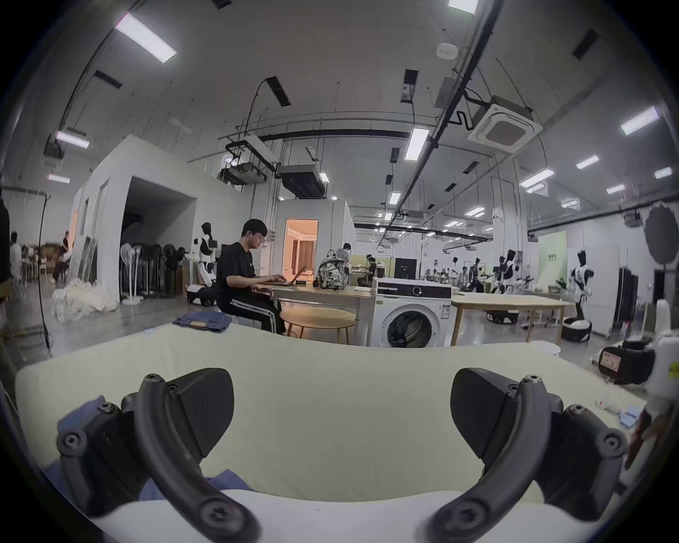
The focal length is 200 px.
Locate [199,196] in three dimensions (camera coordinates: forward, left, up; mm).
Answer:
(3997, 3492, 1893)

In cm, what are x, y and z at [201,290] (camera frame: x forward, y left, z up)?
(303.7, 246.0, -32.7)

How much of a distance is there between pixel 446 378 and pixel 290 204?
6873 mm

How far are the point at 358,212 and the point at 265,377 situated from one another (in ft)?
26.744

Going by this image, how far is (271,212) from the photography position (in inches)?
243.96

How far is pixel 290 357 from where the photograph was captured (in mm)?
729

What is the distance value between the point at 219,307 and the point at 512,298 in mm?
2841

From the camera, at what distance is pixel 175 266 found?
11.116 ft

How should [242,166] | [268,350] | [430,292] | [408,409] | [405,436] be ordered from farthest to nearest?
[242,166] → [430,292] → [268,350] → [408,409] → [405,436]

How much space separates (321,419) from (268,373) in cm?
25.4

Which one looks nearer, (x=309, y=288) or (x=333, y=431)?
(x=333, y=431)

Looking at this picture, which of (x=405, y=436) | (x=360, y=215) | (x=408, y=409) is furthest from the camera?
(x=360, y=215)

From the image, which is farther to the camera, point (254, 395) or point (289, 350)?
point (289, 350)

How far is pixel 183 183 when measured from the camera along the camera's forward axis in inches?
134.68

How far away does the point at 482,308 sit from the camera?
1.349 metres

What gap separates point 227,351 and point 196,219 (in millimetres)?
4817

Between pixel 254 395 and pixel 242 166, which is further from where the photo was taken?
pixel 242 166

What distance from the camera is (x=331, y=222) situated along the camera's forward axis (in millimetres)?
6433

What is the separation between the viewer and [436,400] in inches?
18.96

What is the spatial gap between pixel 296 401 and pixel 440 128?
172.42 inches

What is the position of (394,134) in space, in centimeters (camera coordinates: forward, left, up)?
(334.4, -110.5, 275.5)

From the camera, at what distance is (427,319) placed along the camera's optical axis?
1393 millimetres

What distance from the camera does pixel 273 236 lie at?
255.82 inches
